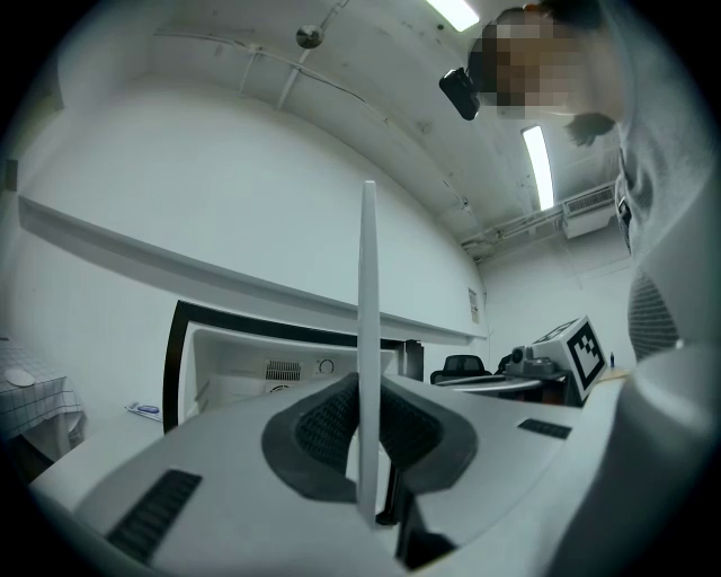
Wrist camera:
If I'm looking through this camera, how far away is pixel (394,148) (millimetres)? 1581
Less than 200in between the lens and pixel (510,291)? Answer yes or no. yes
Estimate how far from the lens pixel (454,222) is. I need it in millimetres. 2505
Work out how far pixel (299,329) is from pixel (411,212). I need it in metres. 2.163
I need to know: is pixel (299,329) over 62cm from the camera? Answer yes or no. no
